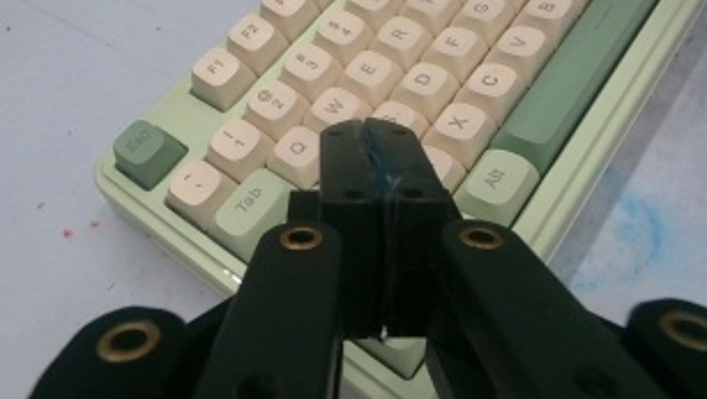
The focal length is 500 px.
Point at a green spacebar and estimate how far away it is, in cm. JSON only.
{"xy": [535, 132], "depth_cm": 14.6}
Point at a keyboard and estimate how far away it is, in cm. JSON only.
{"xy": [487, 31], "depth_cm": 17.1}
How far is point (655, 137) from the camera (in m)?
0.168
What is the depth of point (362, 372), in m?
0.128
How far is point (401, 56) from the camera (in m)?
0.171
